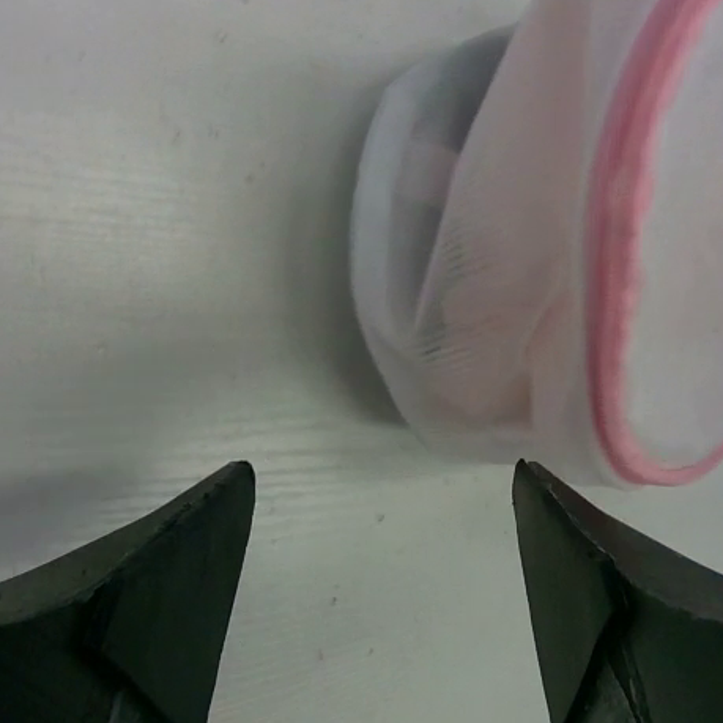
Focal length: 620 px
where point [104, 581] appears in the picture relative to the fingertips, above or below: below
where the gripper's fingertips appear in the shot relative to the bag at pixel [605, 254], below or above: below
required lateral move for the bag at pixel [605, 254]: right
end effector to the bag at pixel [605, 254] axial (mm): 23
